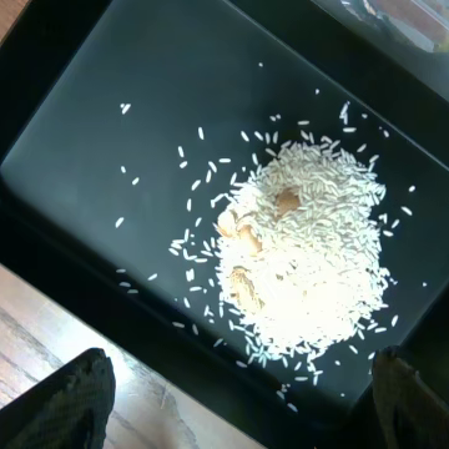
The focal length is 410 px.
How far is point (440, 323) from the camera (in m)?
0.225
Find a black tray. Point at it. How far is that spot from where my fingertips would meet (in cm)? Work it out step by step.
Where the fingertips would meet: at (236, 368), depth ≈ 9.5 cm
Black tray: at (28, 187), depth ≈ 22.7 cm
Ahead = object depth - fingertip depth = 22.7 - 9.5 = 13.2 cm
Right of the fingertips ≈ -11.8 cm
Down from the fingertips ≈ -5.5 cm
Straight-line distance = sqrt(ahead^2 + right^2 + down^2) = sqrt(13.2^2 + (-11.8)^2 + (-5.5)^2) = 18.5 cm
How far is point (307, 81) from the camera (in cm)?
22.3
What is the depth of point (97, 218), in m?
0.228
